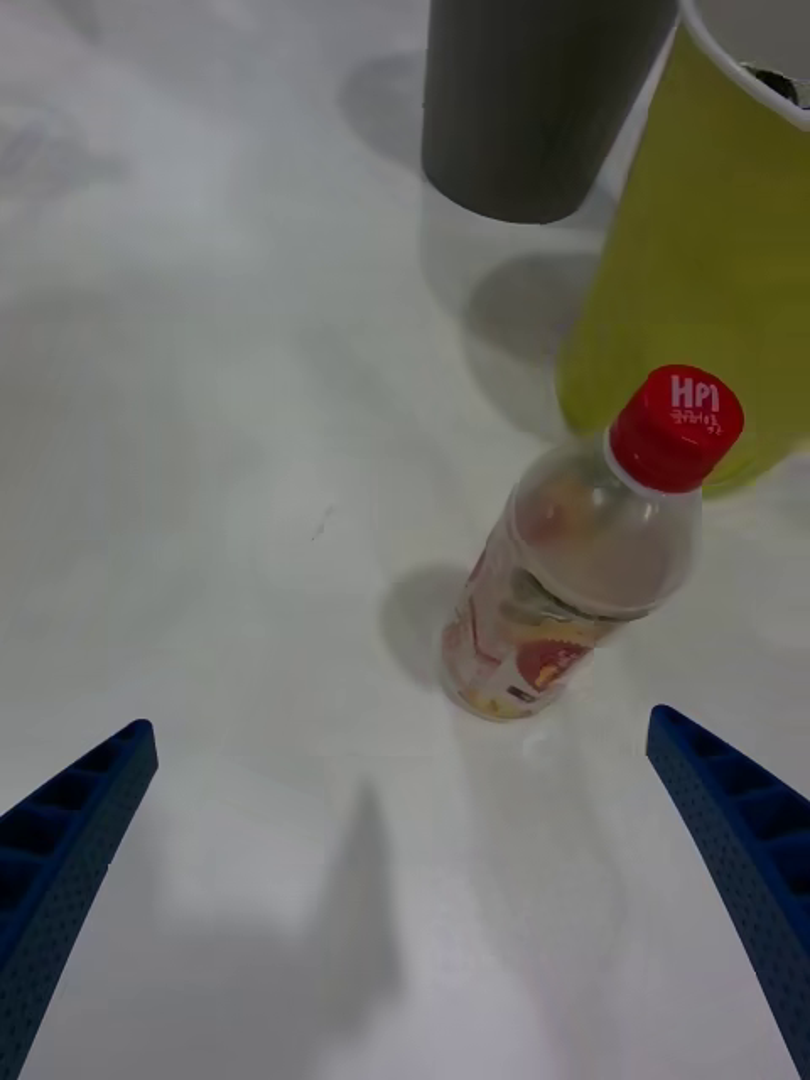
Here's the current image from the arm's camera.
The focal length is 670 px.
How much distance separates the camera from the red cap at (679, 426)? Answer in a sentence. The estimated depth of the red cap at (679, 426) from the camera is 17.5 centimeters.
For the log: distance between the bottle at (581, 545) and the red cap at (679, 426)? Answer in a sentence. The real-world distance between the bottle at (581, 545) and the red cap at (679, 426) is approximately 4.9 centimeters.
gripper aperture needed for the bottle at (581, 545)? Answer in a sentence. To fit around the bottle at (581, 545), the fingers should spread 6.2 centimeters.
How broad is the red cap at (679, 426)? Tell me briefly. The red cap at (679, 426) has a width of 2.9 centimeters.
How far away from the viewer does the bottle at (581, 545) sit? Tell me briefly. The depth of the bottle at (581, 545) is 20.8 centimeters.
